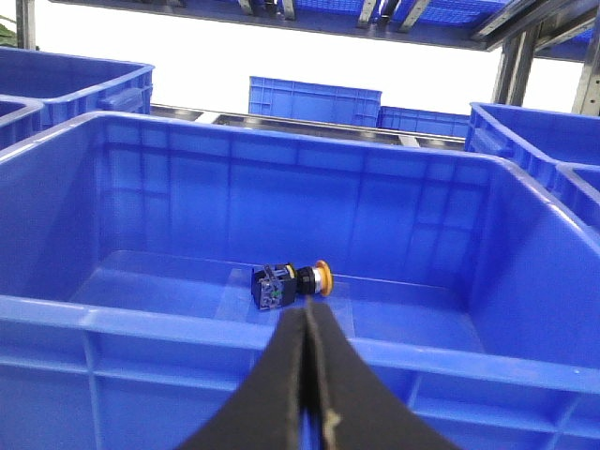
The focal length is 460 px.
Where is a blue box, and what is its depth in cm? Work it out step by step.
Location: (286, 98)
Endpoints: (249, 95), (378, 109)
Size in pixels = √((378 − 249)² + (109 − 95)²) = 130 px
True size ≈ 41.8 cm
Distance = focal length × true size / size in pixels = 460 × 41.8 / 130 = 147.9 cm
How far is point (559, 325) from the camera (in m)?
0.328
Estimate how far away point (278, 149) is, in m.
0.472
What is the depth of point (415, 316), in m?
0.479
